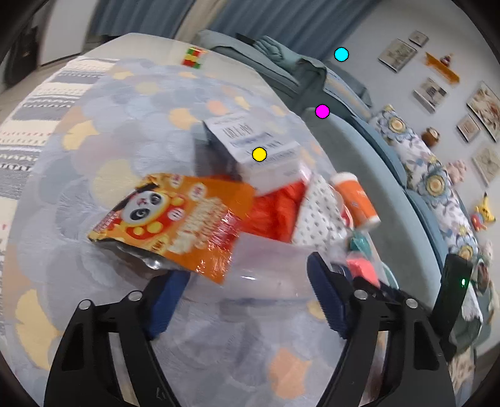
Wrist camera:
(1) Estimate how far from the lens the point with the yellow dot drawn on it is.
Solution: 139 millimetres.
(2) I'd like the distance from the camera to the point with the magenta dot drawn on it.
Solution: 1045 millimetres.
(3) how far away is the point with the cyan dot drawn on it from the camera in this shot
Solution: 1674 millimetres.
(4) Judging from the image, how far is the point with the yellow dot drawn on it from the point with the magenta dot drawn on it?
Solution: 1157 millimetres.
